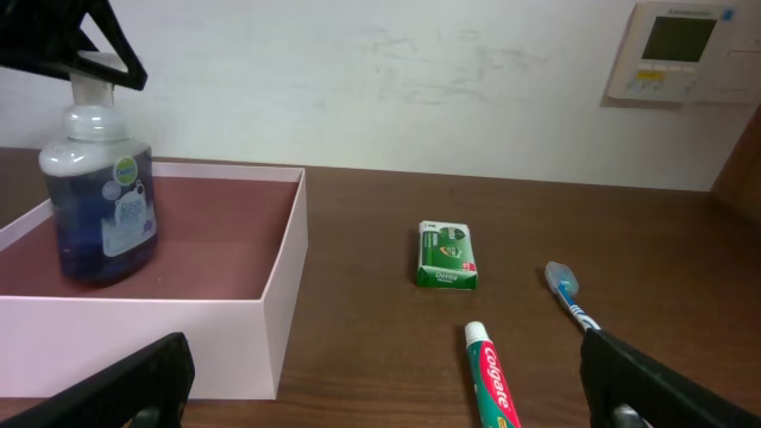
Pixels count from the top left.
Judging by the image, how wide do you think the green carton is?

about 2.0 inches

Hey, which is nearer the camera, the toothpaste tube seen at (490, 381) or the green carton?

the toothpaste tube

